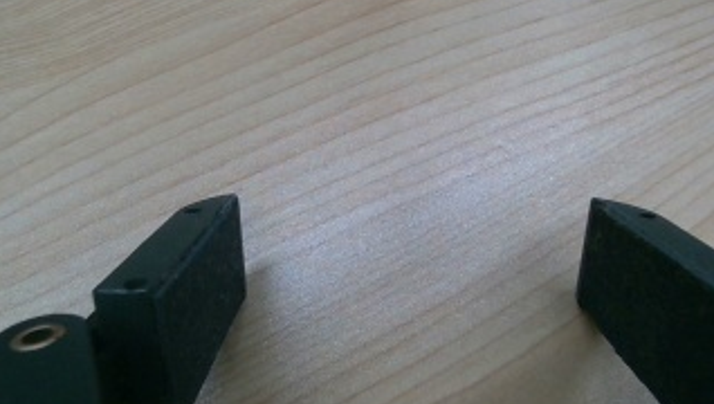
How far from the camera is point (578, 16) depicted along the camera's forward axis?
16.3cm

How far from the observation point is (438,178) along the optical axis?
133 mm

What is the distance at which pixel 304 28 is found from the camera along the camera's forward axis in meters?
0.159

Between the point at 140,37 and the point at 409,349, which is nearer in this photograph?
the point at 409,349

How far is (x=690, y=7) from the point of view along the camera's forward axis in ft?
0.548

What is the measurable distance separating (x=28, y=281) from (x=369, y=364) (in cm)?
7.9

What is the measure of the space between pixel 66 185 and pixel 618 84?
0.161 metres

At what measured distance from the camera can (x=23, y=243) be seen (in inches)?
4.54

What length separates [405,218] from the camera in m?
0.127

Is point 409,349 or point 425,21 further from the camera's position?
point 425,21

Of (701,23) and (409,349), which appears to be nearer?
(409,349)

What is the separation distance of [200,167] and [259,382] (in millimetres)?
59

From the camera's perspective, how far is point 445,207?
128 mm

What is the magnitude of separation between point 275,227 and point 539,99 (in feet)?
0.287

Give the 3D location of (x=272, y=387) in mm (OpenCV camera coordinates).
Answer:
(-18, 40, 106)

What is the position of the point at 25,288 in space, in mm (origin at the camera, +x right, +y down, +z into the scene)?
(-74, 19, 110)

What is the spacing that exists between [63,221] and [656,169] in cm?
15.7

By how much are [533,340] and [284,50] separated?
4.34 inches

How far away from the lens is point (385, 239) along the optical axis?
124 mm

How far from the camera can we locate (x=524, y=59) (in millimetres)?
154

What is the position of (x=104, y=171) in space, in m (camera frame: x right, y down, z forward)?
(-0.067, -0.008, 0.130)
